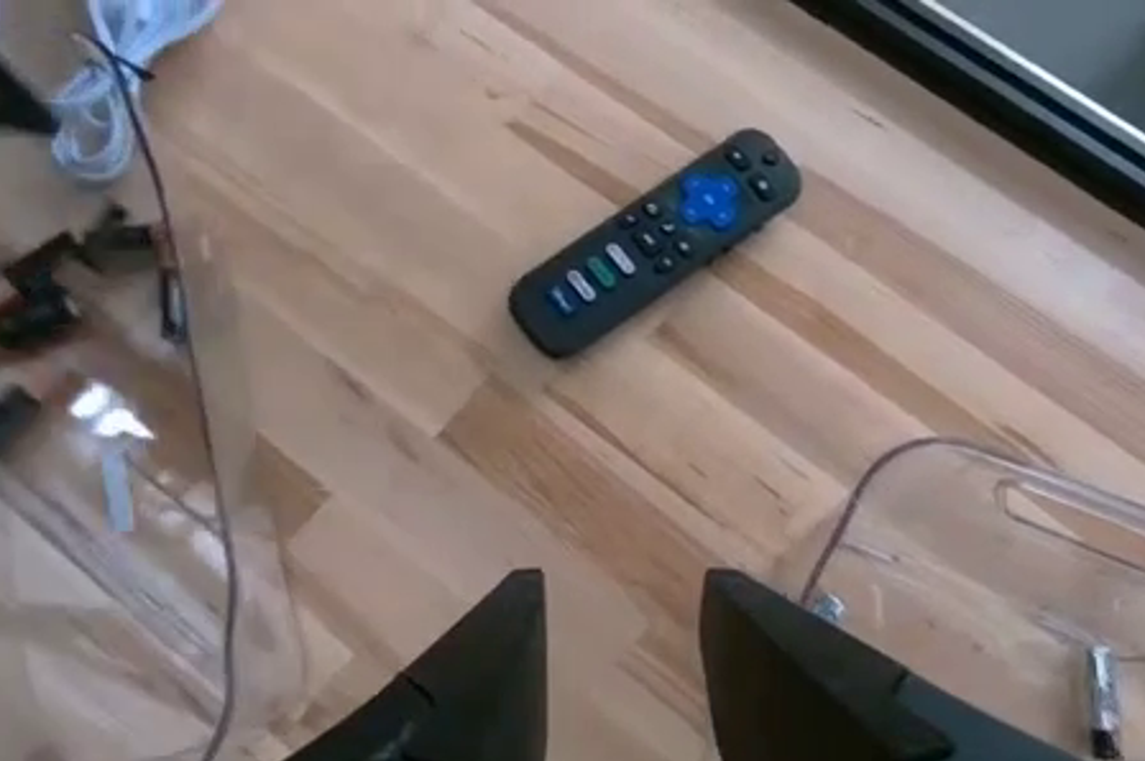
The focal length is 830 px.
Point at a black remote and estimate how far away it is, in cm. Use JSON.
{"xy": [635, 256], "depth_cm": 35.2}
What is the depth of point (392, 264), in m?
0.370
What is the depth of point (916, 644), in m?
0.339
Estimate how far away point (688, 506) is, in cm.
34.9
